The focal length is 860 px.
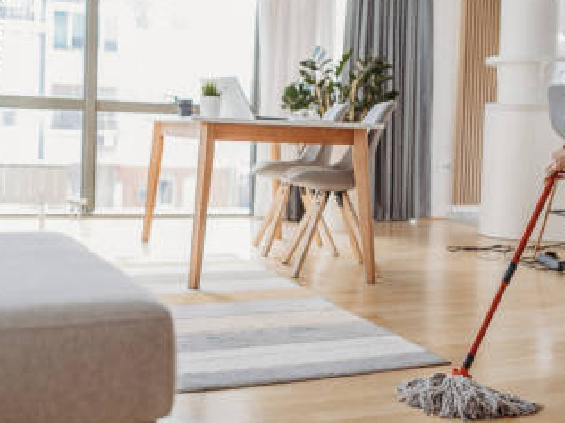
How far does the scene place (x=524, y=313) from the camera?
315 cm

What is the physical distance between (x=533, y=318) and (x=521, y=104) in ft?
8.87

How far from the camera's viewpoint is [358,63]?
6463mm

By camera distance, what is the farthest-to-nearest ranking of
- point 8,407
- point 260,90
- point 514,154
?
1. point 260,90
2. point 514,154
3. point 8,407

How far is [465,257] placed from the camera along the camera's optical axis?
461 centimetres

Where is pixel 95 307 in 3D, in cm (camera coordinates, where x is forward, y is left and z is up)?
(116, 25, -13)

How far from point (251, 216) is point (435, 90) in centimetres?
186

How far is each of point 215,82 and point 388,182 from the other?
255 cm

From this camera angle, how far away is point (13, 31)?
616 cm

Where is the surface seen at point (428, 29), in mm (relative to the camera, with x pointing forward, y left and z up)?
(6751, -1164, 1457)

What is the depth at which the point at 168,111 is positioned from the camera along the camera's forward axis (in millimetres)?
6579

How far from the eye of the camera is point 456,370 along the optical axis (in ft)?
7.11

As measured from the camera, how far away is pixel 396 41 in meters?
6.68

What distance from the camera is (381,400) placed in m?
2.08

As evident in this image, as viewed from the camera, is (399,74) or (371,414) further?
(399,74)

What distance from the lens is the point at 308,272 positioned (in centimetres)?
398

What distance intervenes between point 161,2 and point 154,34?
254mm

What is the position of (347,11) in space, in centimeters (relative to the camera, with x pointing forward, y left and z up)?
(659, -51, 155)

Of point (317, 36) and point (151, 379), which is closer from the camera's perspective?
point (151, 379)

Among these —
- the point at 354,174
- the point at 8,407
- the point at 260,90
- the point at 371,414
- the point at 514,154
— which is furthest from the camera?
the point at 260,90

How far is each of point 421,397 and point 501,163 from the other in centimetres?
370

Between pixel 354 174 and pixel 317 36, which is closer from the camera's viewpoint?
pixel 354 174

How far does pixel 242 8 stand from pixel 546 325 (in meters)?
4.49
